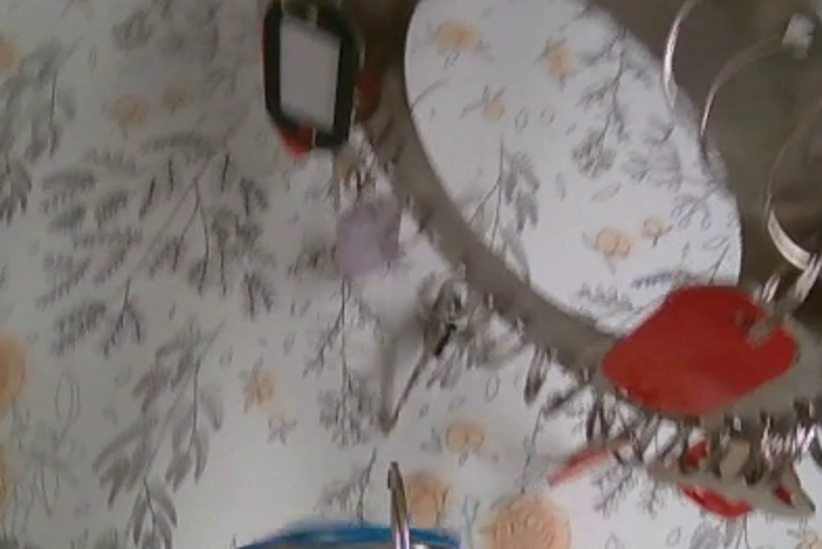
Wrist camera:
Query: Give me the range from the camera to the lilac tag at (370, 226).
1. 279 cm
2. 66 cm
3. 136 cm
4. 32 cm
Result: 4
Query: At what distance from the camera does the red tag at (689, 362) appear?
1. 8 cm
2. 41 cm
3. 14 cm
4. 24 cm
Result: 3
Query: Is the breadth of the lilac tag at (370, 226) smaller than 5 cm?
1. Yes
2. No
Result: 1
